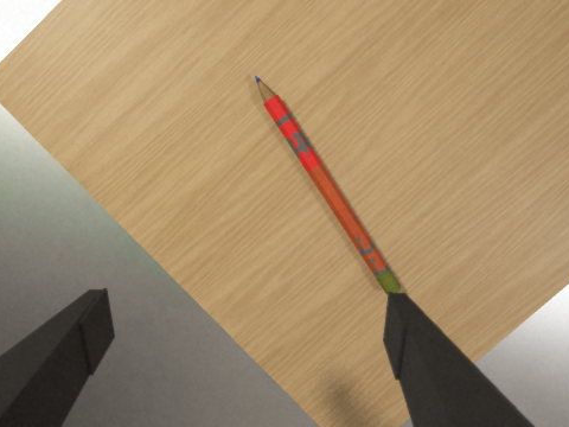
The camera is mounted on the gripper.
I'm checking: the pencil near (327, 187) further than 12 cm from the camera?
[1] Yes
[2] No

[1]

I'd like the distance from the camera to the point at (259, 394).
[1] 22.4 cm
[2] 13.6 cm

[1]

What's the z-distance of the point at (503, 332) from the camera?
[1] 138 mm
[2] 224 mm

[2]

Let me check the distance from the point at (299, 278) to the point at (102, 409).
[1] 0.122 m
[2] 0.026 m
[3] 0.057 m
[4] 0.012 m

[1]

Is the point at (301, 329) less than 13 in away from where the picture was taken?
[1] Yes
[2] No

[1]

